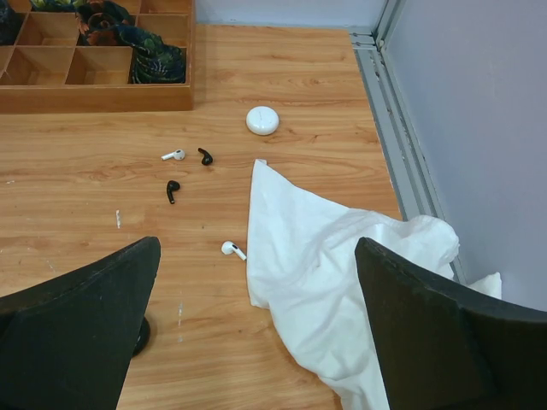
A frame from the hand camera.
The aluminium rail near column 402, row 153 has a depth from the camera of 54.5 cm.
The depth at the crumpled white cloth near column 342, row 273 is 35.5 cm.
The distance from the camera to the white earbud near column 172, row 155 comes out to 46.9 cm.
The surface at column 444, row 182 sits 51.8 cm from the camera.
